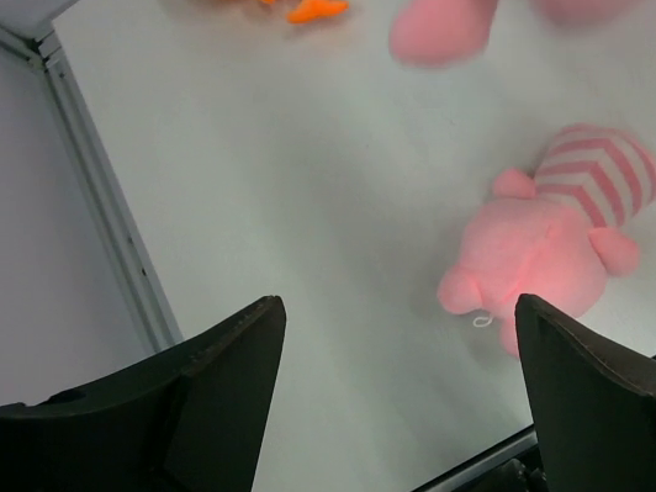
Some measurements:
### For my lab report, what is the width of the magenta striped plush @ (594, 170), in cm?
9.0 cm.

